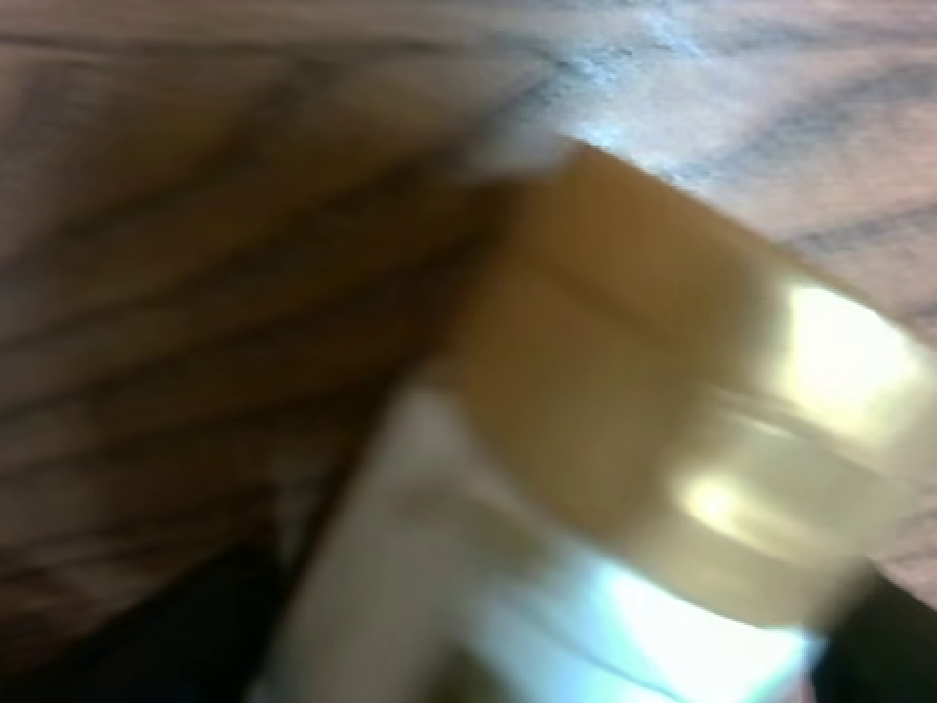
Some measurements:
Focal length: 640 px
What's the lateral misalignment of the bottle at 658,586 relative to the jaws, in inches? Right by 0.6 inches
